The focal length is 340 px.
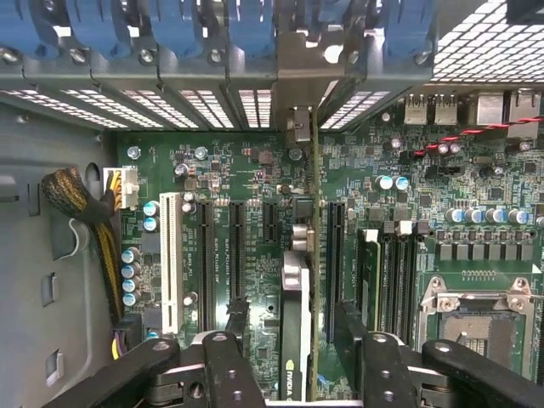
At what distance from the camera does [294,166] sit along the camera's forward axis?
0.210 metres

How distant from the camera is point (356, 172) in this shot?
21.0 cm

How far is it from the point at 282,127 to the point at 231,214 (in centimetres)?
6.1

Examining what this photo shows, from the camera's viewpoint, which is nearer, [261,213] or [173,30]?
[173,30]

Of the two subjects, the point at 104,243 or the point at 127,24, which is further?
the point at 104,243

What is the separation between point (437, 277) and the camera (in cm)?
21.5

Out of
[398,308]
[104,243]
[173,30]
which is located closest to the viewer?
[173,30]

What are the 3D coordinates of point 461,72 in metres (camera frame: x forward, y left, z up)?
(0.157, -0.090, 0.064)

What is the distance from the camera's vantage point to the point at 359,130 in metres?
0.208

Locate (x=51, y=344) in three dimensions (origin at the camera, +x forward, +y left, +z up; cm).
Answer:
(15.7, 10.4, -6.5)

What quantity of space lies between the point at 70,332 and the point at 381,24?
0.194 metres

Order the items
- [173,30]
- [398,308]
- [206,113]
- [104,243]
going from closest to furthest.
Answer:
[173,30] → [206,113] → [104,243] → [398,308]

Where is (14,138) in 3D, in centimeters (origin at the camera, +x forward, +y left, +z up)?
(13.2, 10.2, 2.8)

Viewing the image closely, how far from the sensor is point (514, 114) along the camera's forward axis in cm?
18.0

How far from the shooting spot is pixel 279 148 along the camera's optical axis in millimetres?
209

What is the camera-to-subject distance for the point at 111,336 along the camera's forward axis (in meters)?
0.213

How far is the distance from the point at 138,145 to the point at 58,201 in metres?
0.076

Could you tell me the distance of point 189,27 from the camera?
86 mm

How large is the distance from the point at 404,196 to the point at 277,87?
135 millimetres

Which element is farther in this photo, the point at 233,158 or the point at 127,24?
the point at 233,158

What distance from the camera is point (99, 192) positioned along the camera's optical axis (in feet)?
0.644

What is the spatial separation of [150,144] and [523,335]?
0.272 metres

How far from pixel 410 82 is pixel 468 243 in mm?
150
